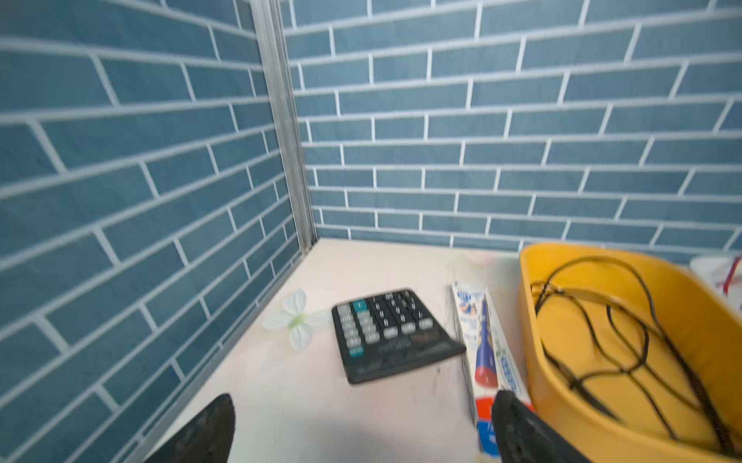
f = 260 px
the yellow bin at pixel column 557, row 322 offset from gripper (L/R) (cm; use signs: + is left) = -25
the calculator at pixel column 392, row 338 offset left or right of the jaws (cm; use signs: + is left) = -4
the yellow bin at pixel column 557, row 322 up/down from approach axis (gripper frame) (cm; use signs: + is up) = -13
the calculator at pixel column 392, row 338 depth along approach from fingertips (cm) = 16
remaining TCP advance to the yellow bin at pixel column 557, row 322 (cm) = 19
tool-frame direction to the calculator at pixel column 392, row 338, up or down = down
